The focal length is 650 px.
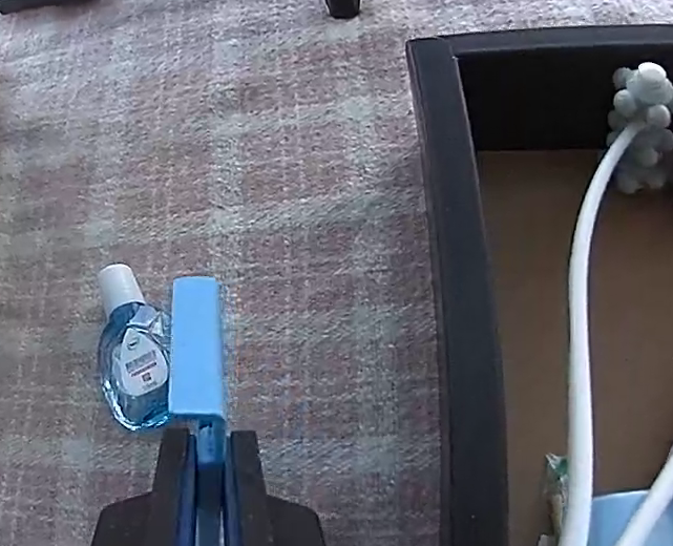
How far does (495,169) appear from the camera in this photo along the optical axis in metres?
0.21

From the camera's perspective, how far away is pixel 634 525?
114 millimetres

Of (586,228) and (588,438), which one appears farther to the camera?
(586,228)

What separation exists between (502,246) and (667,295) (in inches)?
2.19

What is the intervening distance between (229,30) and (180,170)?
0.231ft

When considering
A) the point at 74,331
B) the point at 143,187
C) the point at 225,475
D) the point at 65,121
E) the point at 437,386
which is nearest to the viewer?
the point at 225,475

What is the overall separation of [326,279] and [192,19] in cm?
14.0

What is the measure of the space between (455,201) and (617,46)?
2.92 inches

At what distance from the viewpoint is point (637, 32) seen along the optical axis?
0.17 m

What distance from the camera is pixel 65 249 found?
0.22 metres

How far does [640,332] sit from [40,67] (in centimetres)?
27.0

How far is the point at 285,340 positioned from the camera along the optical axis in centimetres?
19.8

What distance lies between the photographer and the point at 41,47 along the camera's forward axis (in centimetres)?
27.4

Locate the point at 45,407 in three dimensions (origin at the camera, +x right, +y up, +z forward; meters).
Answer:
(-0.097, -0.046, 0.200)

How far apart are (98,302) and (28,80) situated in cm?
12.9

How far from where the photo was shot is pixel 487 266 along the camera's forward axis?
0.15 m

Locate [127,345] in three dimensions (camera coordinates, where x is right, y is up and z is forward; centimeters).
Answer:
(-6.3, -2.2, 18.7)

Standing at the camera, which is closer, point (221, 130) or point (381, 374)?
point (381, 374)

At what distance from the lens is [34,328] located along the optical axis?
213mm

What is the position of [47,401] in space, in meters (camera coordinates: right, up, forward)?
(-0.097, -0.044, 0.200)

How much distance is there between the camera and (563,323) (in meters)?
0.18

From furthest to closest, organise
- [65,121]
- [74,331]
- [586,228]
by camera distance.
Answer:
[65,121] → [74,331] → [586,228]

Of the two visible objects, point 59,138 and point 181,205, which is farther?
point 59,138
